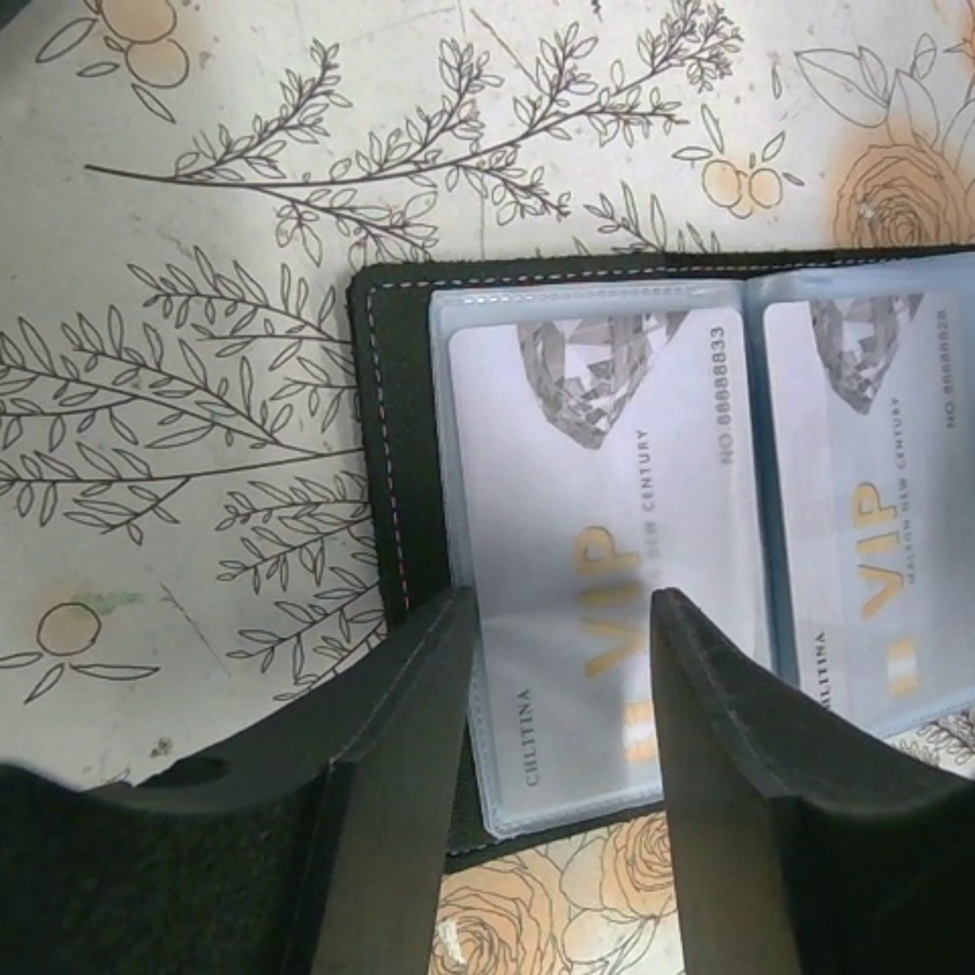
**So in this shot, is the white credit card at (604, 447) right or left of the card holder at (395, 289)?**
Right.

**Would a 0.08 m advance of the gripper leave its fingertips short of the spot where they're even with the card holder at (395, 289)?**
No.

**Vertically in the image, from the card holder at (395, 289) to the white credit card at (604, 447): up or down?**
Down.

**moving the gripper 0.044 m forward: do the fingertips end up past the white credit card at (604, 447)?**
Yes.

